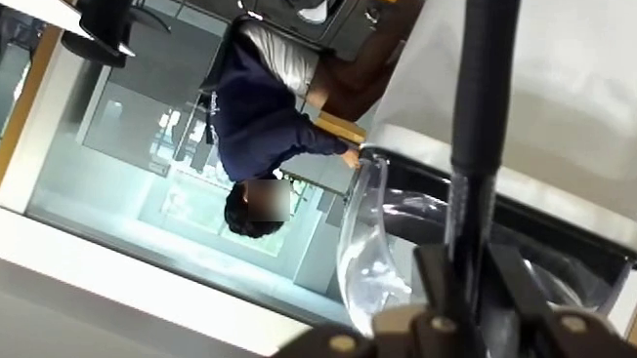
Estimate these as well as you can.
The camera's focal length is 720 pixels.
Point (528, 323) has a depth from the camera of 0.13 m.
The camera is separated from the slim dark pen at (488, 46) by 0.14 m.
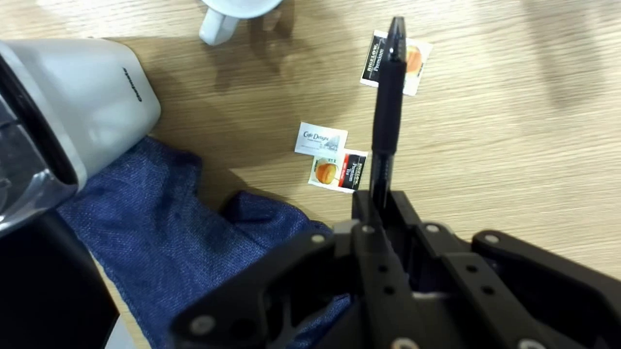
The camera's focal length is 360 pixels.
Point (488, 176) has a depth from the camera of 0.44 m.
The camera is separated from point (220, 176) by 0.46 m.
